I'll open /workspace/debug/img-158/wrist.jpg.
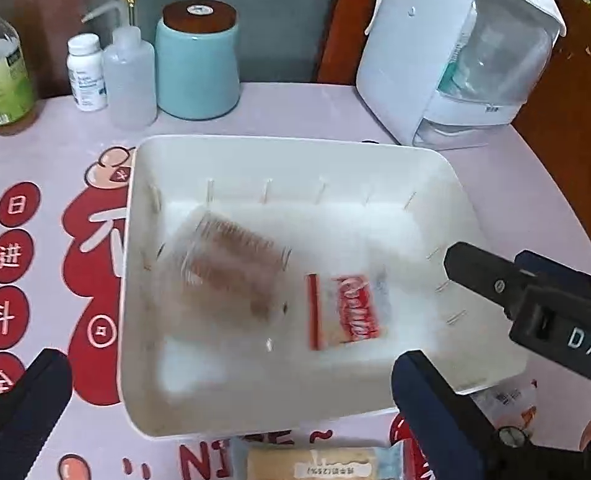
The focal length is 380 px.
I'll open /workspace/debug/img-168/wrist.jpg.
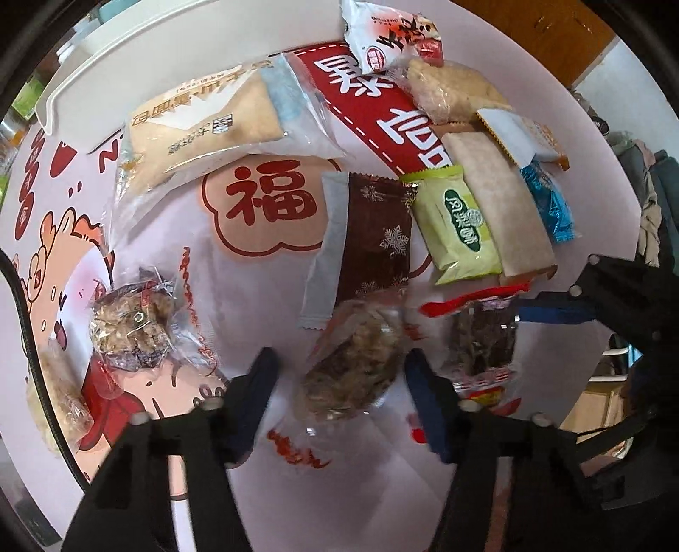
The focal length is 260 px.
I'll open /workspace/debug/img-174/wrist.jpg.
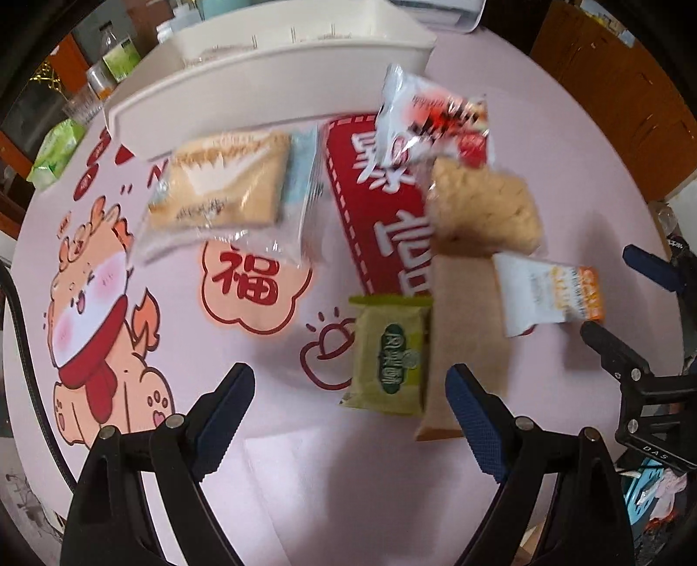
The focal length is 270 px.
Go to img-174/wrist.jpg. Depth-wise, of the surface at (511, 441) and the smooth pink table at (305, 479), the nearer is the surface at (511, 441).
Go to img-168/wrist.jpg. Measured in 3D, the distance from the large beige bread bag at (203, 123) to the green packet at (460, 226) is 15.2 centimetres.
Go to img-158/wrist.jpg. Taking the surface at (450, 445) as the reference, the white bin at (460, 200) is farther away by 28.6 centimetres.
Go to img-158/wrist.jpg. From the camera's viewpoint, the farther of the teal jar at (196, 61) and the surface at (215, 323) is the teal jar at (196, 61).
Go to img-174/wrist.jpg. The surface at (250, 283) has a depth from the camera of 17.0 centimetres.
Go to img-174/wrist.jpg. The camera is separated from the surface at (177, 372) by 15.3 centimetres.
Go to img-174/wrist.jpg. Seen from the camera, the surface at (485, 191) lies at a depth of 15.6 centimetres.
